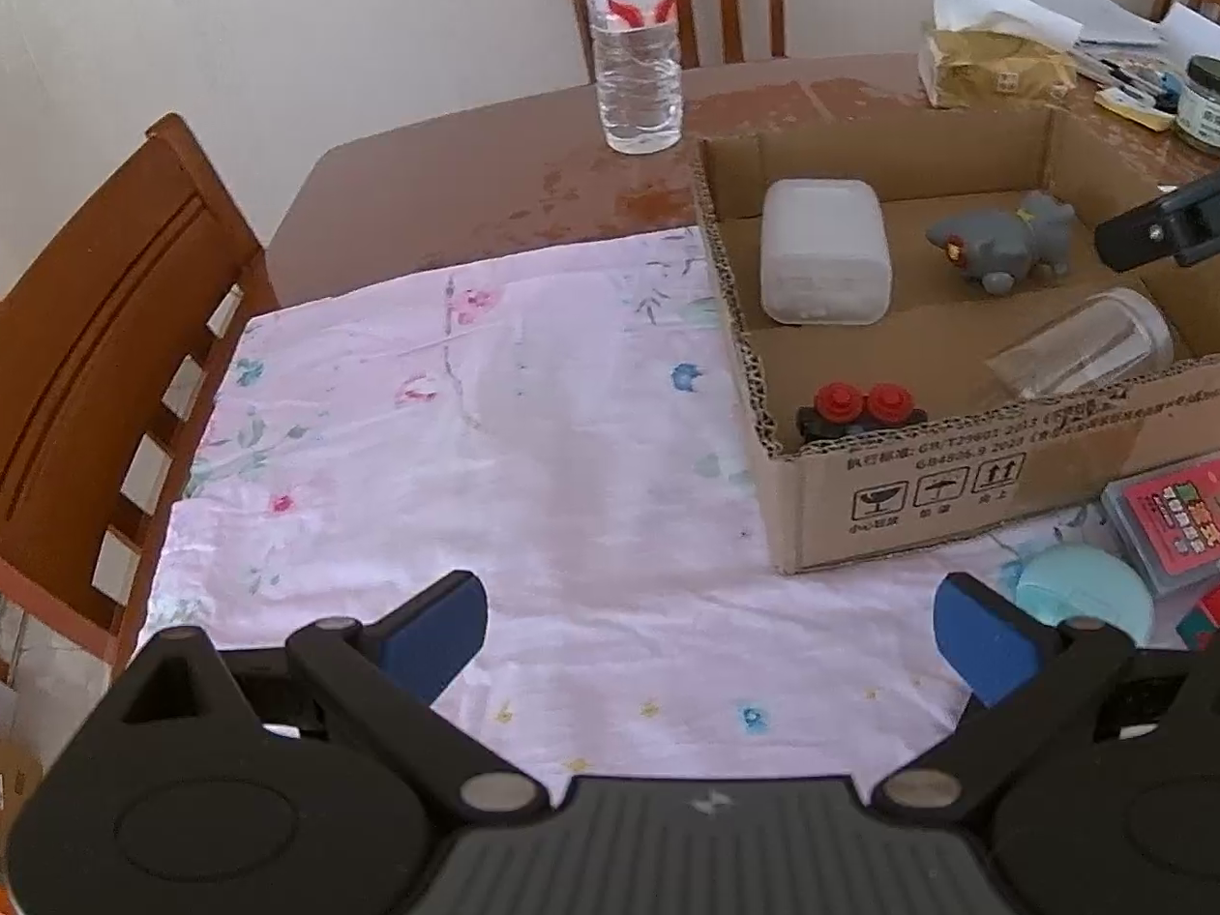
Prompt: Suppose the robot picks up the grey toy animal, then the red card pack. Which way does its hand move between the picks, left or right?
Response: right

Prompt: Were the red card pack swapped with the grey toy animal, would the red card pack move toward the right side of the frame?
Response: no

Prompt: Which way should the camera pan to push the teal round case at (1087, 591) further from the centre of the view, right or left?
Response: left

